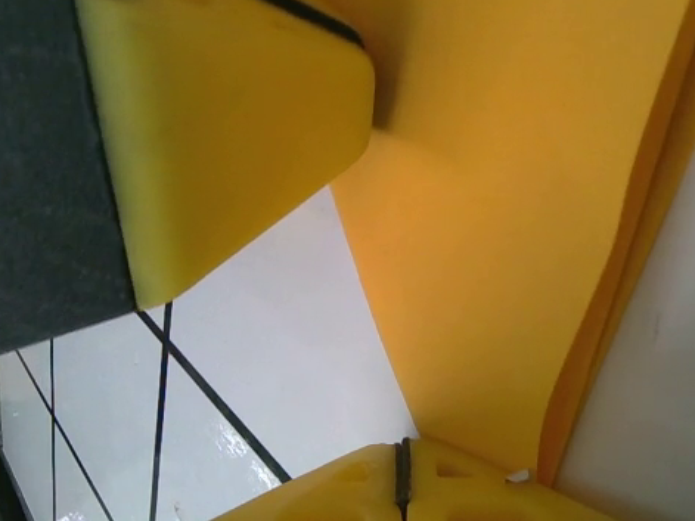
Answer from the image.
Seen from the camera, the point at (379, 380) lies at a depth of 99 mm.
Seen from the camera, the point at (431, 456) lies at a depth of 83 mm.
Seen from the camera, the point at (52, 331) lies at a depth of 70 mm.
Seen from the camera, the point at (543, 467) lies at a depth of 76 mm.
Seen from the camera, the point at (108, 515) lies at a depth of 231 mm.
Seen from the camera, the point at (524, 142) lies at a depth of 69 mm.
